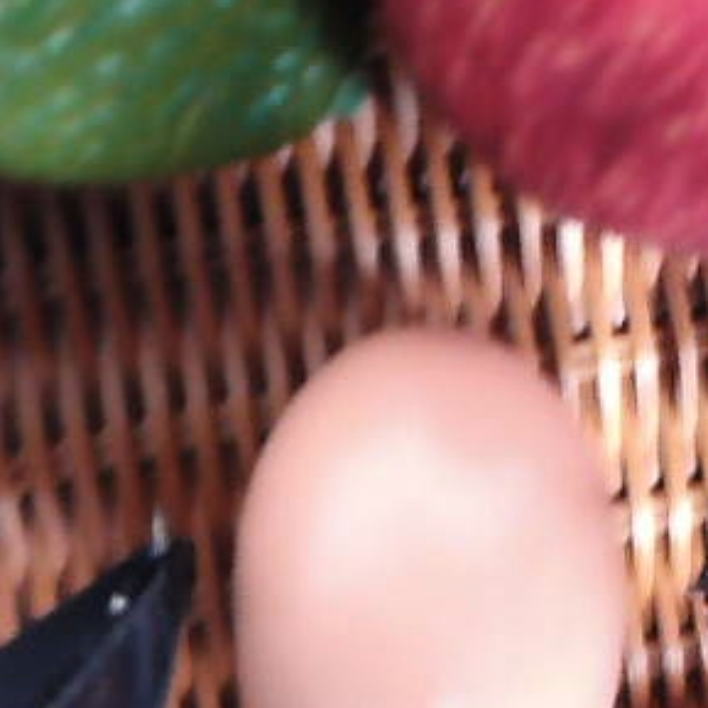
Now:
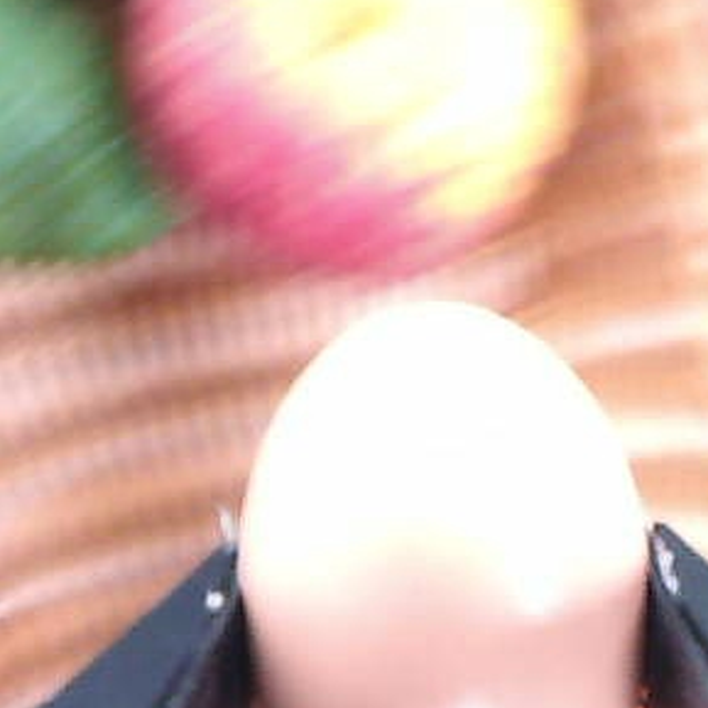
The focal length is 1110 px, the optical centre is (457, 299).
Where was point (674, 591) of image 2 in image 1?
on the gripper
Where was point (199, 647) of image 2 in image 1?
on the gripper
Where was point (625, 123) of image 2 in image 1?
out of view
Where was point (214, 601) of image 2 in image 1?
on the gripper
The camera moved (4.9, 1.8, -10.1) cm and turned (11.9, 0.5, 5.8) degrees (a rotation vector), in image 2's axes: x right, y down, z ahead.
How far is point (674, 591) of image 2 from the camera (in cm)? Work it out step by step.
Same point in image 1: it moves with the camera, so can't triangulate
Estimated depth: about 10.8 cm
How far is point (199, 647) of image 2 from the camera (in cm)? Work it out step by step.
Same point in image 1: it moves with the camera, so can't triangulate
Estimated depth: about 9.8 cm
